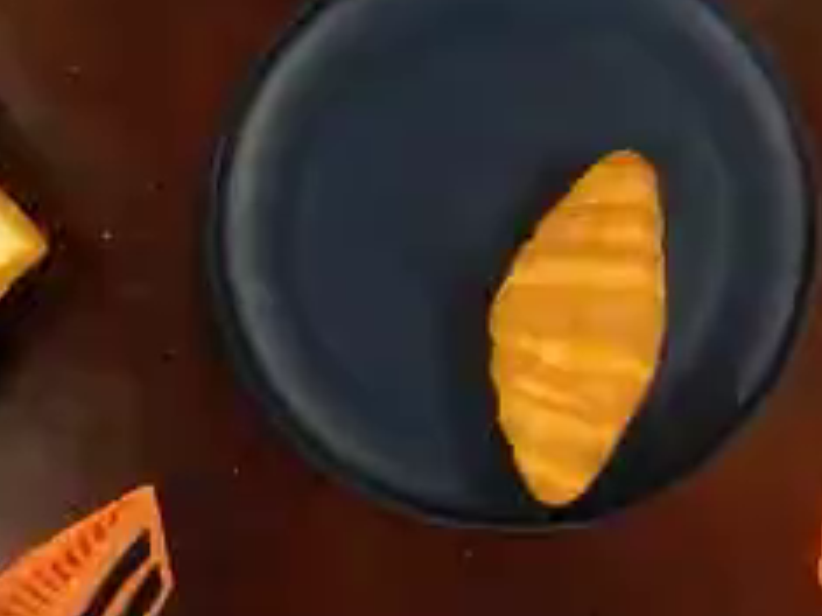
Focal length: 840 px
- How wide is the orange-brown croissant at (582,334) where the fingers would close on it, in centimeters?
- It's about 6.9 cm across.
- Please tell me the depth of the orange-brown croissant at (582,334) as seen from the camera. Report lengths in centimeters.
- Estimated at 32.0 cm.
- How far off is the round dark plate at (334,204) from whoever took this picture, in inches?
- Maybe 14.4 in.
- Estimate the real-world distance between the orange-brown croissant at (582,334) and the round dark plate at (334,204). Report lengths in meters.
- 0.127 m
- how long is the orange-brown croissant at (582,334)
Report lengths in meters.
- Probably 0.129 m.
